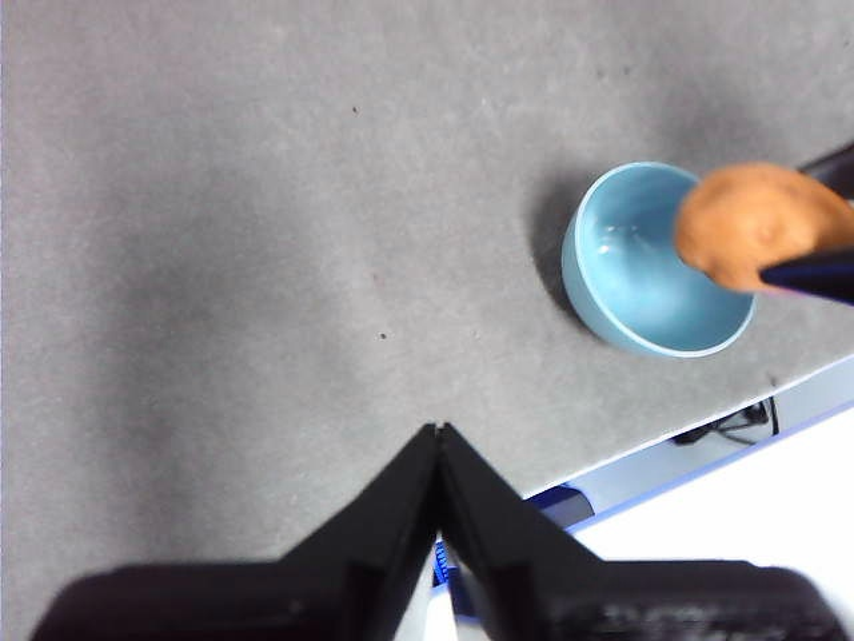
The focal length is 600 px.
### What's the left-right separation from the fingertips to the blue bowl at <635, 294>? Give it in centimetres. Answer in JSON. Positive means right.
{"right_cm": 13.1}

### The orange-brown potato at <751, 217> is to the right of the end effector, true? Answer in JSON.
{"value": true}

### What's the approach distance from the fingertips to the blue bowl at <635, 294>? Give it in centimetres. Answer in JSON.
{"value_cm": 28.0}

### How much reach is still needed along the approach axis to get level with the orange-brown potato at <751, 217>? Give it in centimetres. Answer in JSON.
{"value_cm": 14.9}

